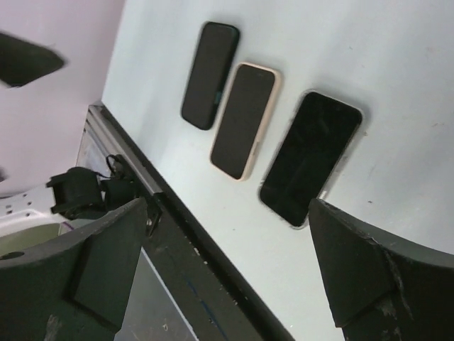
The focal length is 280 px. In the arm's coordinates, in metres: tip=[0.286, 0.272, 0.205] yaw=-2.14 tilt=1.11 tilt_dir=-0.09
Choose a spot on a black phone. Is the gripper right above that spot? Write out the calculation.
Black phone: at (325, 123)
Going straight down, the gripper lands at: (351, 192)
Gap right in the image ≈ -0.023 m
Gap up in the image ≈ 0.073 m
Image right, in the arm's axes = (cos(yaw), sin(yaw)) = (cos(-2.14), sin(-2.14)) = (-0.539, -0.842)
Image up, in the arm's axes = (-sin(yaw), cos(yaw)) = (0.842, -0.539)
Move = gap right * image right + gap up * image up = -0.023 * (-0.539, -0.842) + 0.073 * (0.842, -0.539) = (0.074, -0.020) m
Goal = tip + move = (0.286, 0.272) + (0.074, -0.020) = (0.360, 0.252) m
Length of the move = sqrt(0.074^2 + (-0.020)^2) = 0.077 m
Lined up (within 0.02 m)? 0.077 >= 0.02, so no
